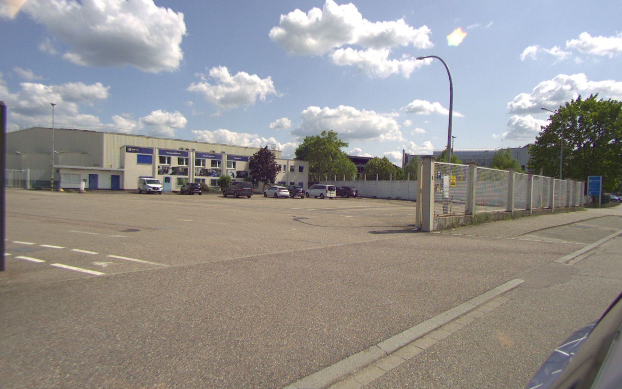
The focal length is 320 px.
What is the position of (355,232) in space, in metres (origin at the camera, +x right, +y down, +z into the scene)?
(1.56, 1.30, 10.33)

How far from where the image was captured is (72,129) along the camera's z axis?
5720cm

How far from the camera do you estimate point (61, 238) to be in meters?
8.15

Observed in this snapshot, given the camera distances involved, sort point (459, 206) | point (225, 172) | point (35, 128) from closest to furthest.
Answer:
point (459, 206) < point (225, 172) < point (35, 128)

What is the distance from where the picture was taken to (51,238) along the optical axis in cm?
820

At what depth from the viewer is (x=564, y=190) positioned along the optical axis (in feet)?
73.6

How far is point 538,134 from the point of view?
134 feet

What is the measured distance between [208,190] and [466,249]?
45.2 m

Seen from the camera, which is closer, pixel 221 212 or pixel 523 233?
pixel 523 233

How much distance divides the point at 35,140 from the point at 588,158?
86.9m

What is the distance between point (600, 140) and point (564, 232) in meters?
31.8

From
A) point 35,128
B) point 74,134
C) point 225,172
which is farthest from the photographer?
point 35,128

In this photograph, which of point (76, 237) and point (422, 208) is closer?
point (76, 237)

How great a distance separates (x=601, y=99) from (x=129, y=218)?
48341 millimetres

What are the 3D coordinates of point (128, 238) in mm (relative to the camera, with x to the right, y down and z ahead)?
(-4610, 1190, 8291)

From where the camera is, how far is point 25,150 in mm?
62909

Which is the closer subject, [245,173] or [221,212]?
[221,212]

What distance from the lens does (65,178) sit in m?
41.8

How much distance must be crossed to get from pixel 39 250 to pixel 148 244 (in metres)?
2.01

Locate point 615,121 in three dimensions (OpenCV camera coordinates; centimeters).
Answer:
(3305, -712, 3447)

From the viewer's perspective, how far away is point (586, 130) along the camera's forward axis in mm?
35369

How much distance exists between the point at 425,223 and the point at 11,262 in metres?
10.8

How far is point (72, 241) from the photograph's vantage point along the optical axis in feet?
25.0
